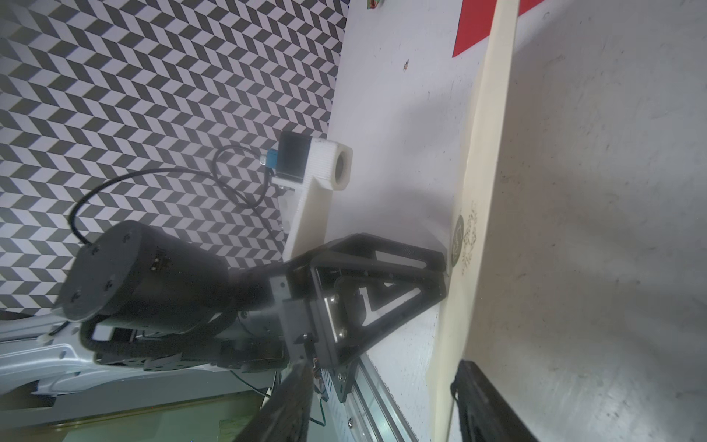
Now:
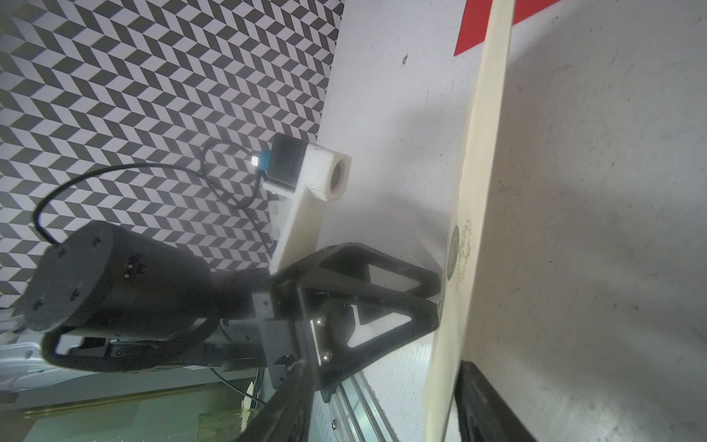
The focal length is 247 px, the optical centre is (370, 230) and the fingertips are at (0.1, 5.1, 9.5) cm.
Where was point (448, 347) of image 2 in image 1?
[455, 327]
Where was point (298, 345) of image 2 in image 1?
[314, 324]
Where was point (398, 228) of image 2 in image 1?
[403, 223]
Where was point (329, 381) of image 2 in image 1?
[345, 357]
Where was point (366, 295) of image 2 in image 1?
[375, 270]
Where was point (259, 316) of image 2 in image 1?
[276, 299]
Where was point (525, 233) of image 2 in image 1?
[527, 220]
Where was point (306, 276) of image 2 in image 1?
[318, 256]
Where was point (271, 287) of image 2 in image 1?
[287, 270]
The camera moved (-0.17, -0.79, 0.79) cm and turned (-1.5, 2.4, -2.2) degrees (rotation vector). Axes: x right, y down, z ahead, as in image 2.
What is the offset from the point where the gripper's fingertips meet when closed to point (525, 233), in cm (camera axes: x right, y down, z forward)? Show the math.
Match in image 1: (527, 220)
Lens distortion: small
With the camera's turn undone = (527, 220) rotated by (1.5, -2.4, 2.2) degrees = (513, 220)
Disparity in y = 220 − 233 = -13 px
Pixels from centre = 220 − 230 = -10 px
Depth = (focal length × move down − pixels from centre × move ahead) / disparity = (247 × (-0.79) − (-10) × 0.79) / (-13) = (-195.13 − (-7.9)) / (-13) = -187.23 / (-13) = 14.4 cm
Right of the camera = (x − centre x) × depth / focal length = (525 − 370) × 14.4 / 247 = 9.0 cm
Down from the camera = (y − centre y) × depth / focal length = (233 − 230) × 14.4 / 247 = 0.2 cm
From the fingertips = (right, down, depth) − fingertips = (9.0, 0.2, 14.4) − (0.1, 5.1, 9.5) = (8.9, -4.9, 4.9) cm
Is that point where the fingertips would close? no
